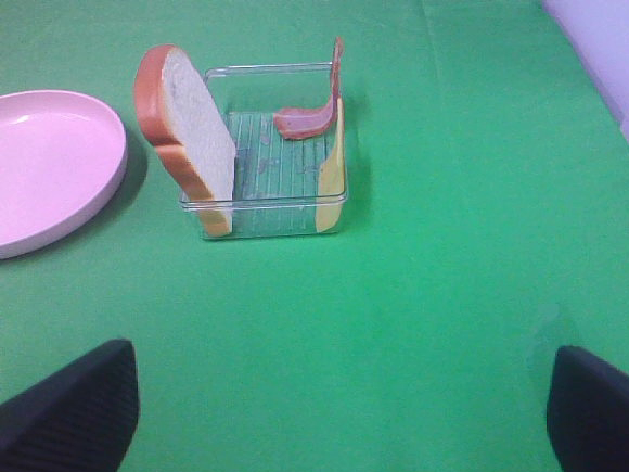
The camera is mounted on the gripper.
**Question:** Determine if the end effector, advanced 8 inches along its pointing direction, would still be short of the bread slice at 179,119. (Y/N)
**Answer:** Y

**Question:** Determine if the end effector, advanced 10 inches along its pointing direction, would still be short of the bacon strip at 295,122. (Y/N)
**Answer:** Y

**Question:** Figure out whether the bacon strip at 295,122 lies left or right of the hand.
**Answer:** Left

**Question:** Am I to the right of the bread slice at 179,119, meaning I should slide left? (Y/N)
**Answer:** Y

